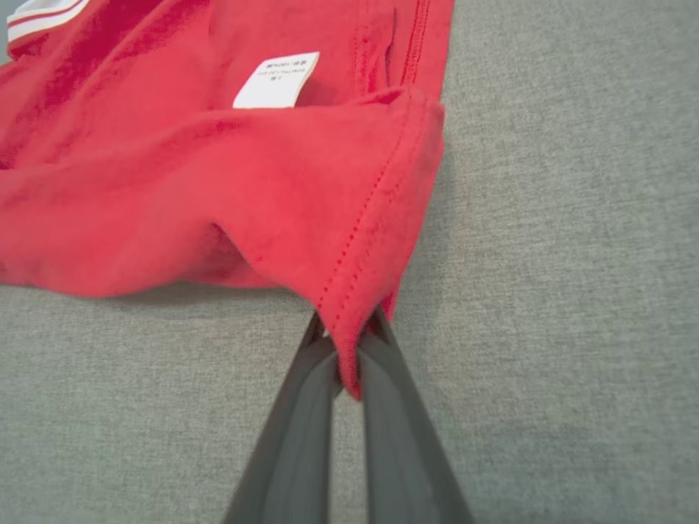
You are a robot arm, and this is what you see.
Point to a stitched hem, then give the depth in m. column 371, row 212, 0.10m
